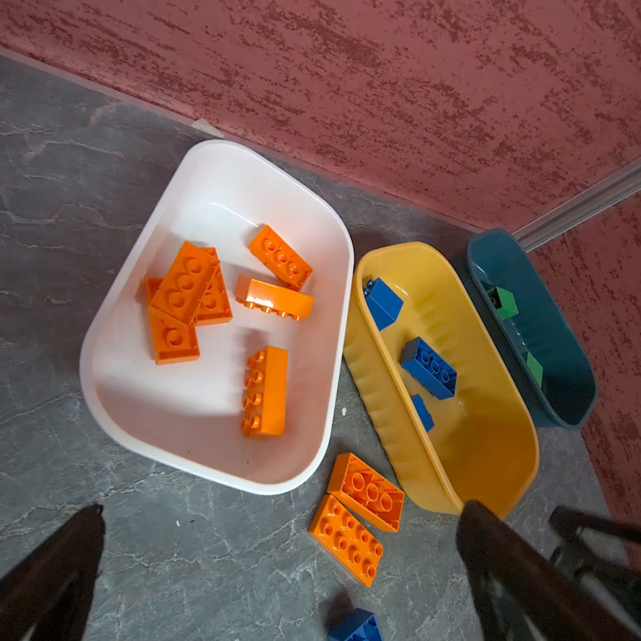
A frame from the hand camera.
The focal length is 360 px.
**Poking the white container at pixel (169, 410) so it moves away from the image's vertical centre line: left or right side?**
Right.

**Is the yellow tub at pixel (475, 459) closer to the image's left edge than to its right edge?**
No.

